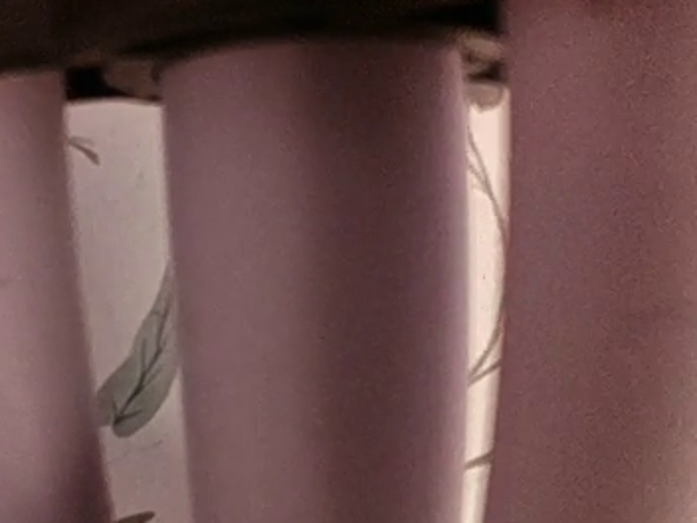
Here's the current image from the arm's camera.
Between the surface at (133, 167) and the surface at (488, 218), the one that lies farther from the camera is the surface at (488, 218).
From where the picture was taken, the surface at (101, 218) is about 0.097m away.
The Euclidean distance from the surface at (101, 218) to the surface at (488, 218) measures 0.074m.
The surface at (80, 218) is at a depth of 0.095m.
